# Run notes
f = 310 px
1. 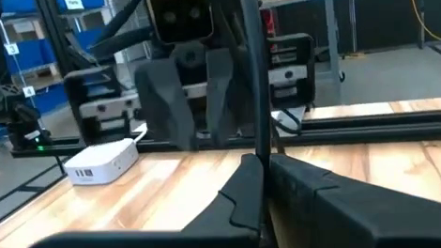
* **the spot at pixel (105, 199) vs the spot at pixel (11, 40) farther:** The spot at pixel (11, 40)
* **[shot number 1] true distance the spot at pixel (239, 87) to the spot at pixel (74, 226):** 358 mm
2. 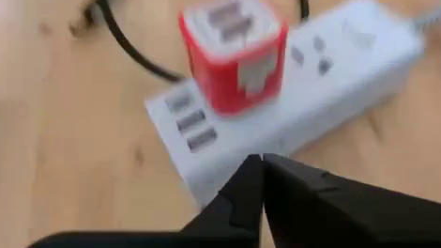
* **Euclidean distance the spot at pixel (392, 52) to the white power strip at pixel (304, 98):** 51 mm
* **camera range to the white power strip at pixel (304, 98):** 133 mm
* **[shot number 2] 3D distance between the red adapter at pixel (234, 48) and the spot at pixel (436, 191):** 124 mm
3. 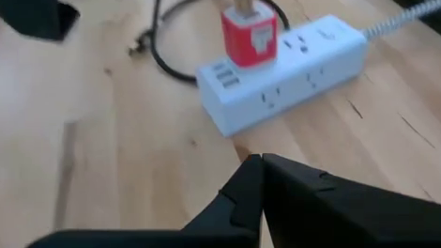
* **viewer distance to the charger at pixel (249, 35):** 201 mm
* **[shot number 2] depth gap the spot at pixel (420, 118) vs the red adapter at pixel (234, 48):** 59 mm
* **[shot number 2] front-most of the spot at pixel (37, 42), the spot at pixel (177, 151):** The spot at pixel (177, 151)
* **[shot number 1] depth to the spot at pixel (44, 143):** 791 mm
